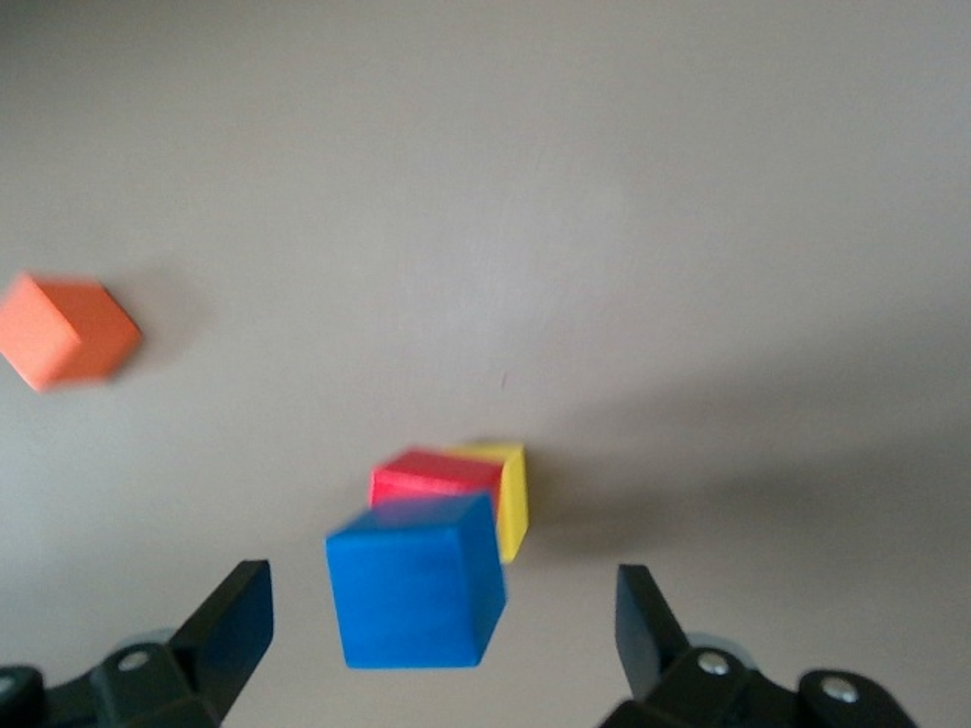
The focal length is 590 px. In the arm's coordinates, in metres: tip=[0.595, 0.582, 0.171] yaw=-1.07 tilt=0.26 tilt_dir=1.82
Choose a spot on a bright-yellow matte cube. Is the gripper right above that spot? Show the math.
Bright-yellow matte cube: at (510, 454)
Where the gripper would land: (544, 457)
Gap right in the picture: about -0.014 m
Gap up in the picture: about 0.006 m
Picture right, in the arm's axes = (cos(yaw), sin(yaw)) = (cos(-1.07), sin(-1.07)) = (0.480, -0.877)
Picture up, in the arm's axes = (-sin(yaw), cos(yaw)) = (0.877, 0.480)
Move = gap right * picture right + gap up * picture up = -0.014 * (0.480, -0.877) + 0.006 * (0.877, 0.480) = (-0.001, 0.015) m
Goal = tip + move = (0.595, 0.582) + (-0.001, 0.015) = (0.594, 0.597) m
Length of the move = sqrt((-0.001)^2 + 0.015^2) = 0.015 m
Lined up (within 0.02 m)? 0.015 < 0.02, so yes
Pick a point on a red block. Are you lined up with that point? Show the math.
Red block: at (419, 473)
Where the gripper would land: (544, 457)
Gap right in the picture: about -0.043 m
Gap up in the picture: about 0.007 m (measured parallel to the ground, though from here the point appears below the landing spot)
Picture right, in the arm's axes = (cos(yaw), sin(yaw)) = (cos(-1.07), sin(-1.07)) = (0.480, -0.877)
Picture up, in the arm's axes = (-sin(yaw), cos(yaw)) = (0.877, 0.480)
Move = gap right * picture right + gap up * picture up = -0.043 * (0.480, -0.877) + 0.007 * (0.877, 0.480) = (-0.015, 0.041) m
Goal = tip + move = (0.595, 0.582) + (-0.015, 0.041) = (0.580, 0.623) m
Length of the move = sqrt((-0.015)^2 + 0.041^2) = 0.044 m
Lined up (within 0.02 m)? 0.044 >= 0.02, so no
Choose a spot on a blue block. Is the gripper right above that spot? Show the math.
Blue block: at (416, 569)
Where the gripper would land: (544, 457)
Gap right in the picture: about -0.022 m
Gap up in the picture: about -0.012 m
Picture right, in the arm's axes = (cos(yaw), sin(yaw)) = (cos(-1.07), sin(-1.07)) = (0.480, -0.877)
Picture up, in the arm's axes = (-sin(yaw), cos(yaw)) = (0.877, 0.480)
Move = gap right * picture right + gap up * picture up = -0.022 * (0.480, -0.877) + (-0.012) * (0.877, 0.480) = (-0.021, 0.014) m
Goal = tip + move = (0.595, 0.582) + (-0.021, 0.014) = (0.574, 0.596) m
Length of the move = sqrt((-0.021)^2 + 0.014^2) = 0.025 m
Lined up (within 0.02 m)? 0.025 >= 0.02, so no
